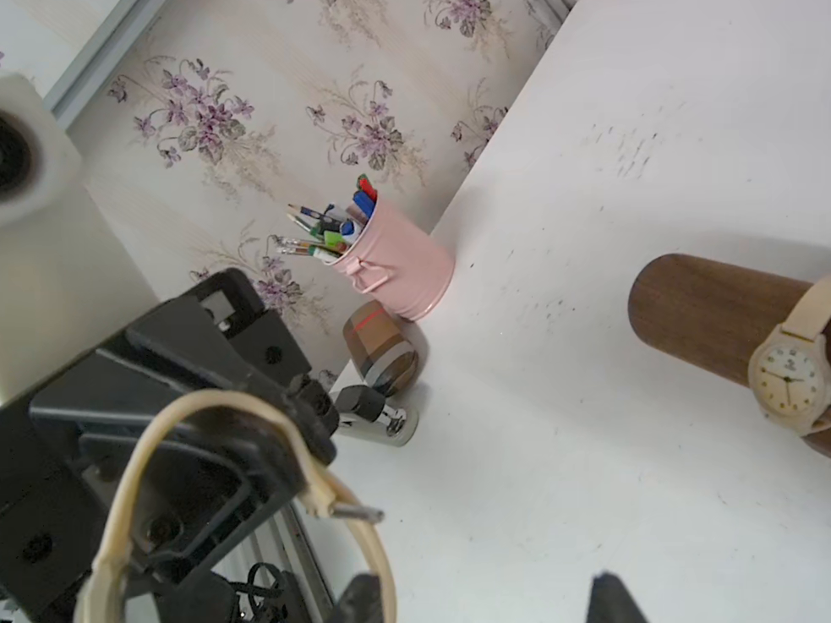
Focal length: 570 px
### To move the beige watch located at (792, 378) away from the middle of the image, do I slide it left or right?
Right.

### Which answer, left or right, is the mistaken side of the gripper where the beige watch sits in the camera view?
Left.

